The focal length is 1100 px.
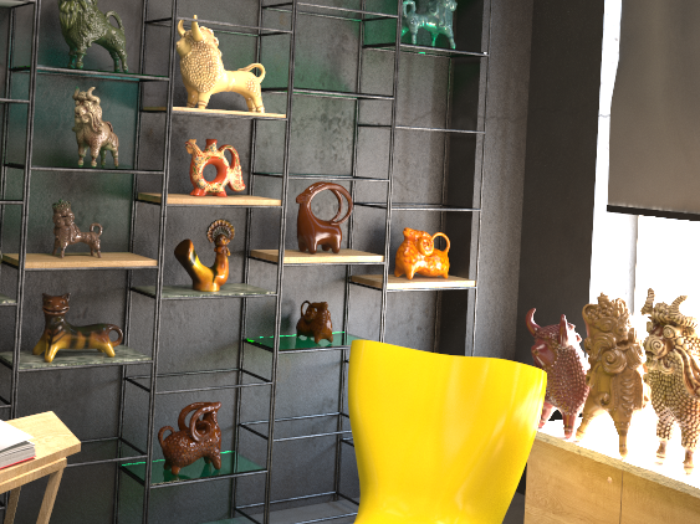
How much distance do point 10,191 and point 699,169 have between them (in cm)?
257

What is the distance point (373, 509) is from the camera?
11.5 ft

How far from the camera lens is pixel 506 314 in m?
5.05

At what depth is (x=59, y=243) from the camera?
12.8ft

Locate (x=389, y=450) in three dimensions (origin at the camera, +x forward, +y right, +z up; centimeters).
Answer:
(354, 12, -58)

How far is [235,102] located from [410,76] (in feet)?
2.90

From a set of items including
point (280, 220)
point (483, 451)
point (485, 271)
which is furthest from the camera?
point (485, 271)

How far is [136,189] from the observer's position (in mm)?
4147

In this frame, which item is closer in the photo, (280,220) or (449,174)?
(280,220)

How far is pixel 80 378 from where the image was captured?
4.13m

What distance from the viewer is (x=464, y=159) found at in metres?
4.90

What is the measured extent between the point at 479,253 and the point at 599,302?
3.36 ft

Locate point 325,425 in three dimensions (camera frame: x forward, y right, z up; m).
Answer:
(4.78, -0.11, -0.68)

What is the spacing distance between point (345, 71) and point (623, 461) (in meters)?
1.94

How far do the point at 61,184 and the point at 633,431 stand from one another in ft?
7.46

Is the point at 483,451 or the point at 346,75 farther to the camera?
the point at 346,75

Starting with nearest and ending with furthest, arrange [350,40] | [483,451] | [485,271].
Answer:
[483,451] < [350,40] < [485,271]

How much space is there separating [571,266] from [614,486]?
1216 millimetres

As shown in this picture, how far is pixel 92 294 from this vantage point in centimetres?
412

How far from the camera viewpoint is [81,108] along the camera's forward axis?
3741mm

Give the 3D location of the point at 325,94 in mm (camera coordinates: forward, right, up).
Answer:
(4563, -104, 699)

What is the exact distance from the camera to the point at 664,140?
433 centimetres

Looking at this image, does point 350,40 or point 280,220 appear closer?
point 280,220
